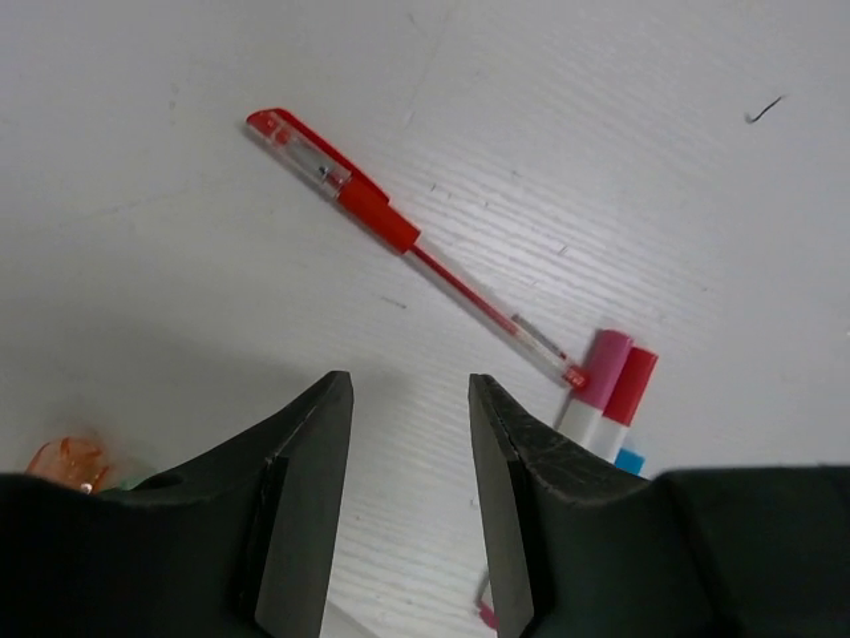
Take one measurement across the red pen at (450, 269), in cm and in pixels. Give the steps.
Actual span ≈ 14.9 cm
Opposite edges: (257, 113), (586, 380)
Span in pixels = √((586 − 257)² + (380 − 113)²) = 424 px
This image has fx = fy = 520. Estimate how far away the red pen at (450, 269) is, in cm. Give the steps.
Depth = focal length × actual span ÷ span in pixels = 520 × 14.9 ÷ 424 = 18.3 cm
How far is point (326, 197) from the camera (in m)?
0.177
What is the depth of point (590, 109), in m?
0.195
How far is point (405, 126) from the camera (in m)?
0.181
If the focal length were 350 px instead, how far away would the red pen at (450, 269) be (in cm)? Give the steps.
Depth = focal length × actual span ÷ span in pixels = 350 × 14.9 ÷ 424 = 12.3 cm
